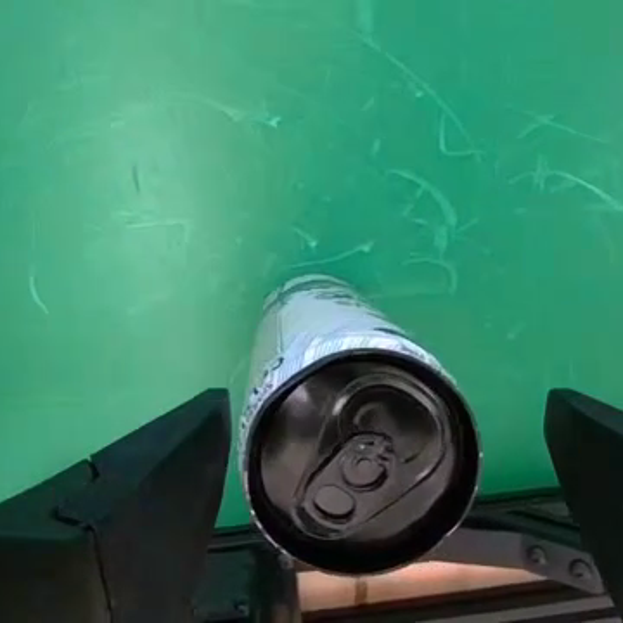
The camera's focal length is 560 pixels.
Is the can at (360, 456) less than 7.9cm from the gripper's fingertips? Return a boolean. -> True
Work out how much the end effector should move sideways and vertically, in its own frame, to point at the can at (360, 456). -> Left 0.4cm and down 2.6cm
